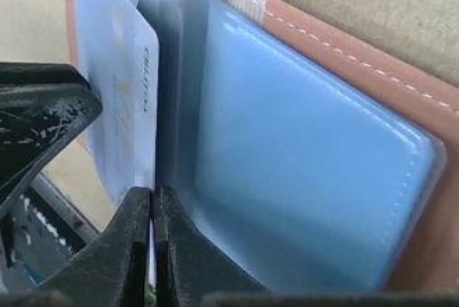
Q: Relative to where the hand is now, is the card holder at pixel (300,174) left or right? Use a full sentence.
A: To reach the card holder at pixel (300,174), the hand has to go right.
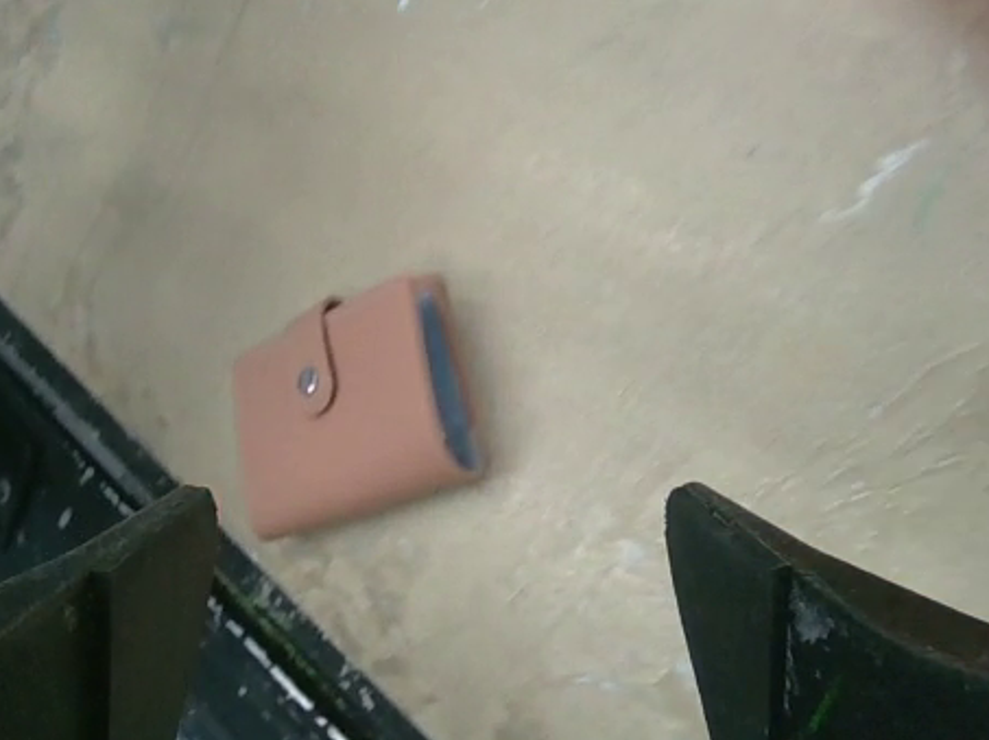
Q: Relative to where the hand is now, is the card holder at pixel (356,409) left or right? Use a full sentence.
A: To reach the card holder, the hand has to go left.
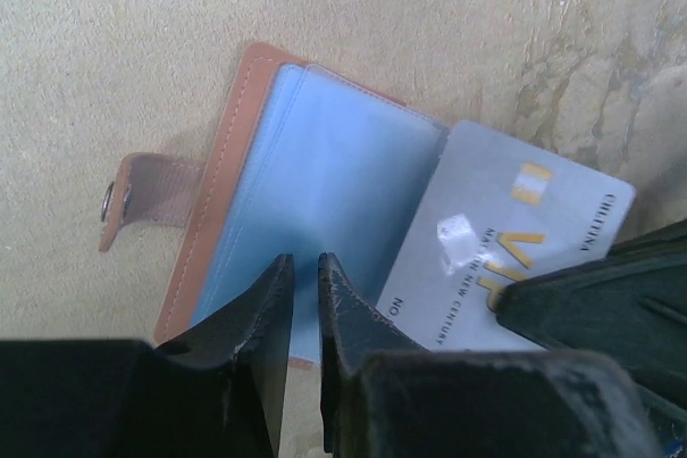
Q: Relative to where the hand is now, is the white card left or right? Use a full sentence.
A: To reach the white card, the hand has to go right.
